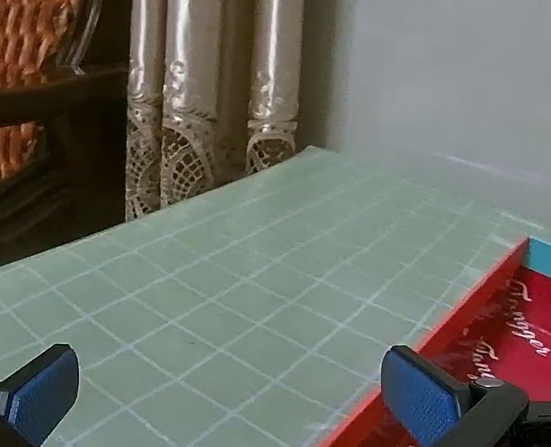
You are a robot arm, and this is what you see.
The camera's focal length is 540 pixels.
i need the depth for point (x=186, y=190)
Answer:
~63.8 cm.
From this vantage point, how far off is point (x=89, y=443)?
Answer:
~21.1 cm.
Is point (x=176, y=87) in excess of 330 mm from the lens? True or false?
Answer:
True.
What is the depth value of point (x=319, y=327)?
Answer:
~31.1 cm.
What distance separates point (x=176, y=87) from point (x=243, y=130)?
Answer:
~10.8 cm.
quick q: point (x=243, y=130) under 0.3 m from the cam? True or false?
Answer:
False.
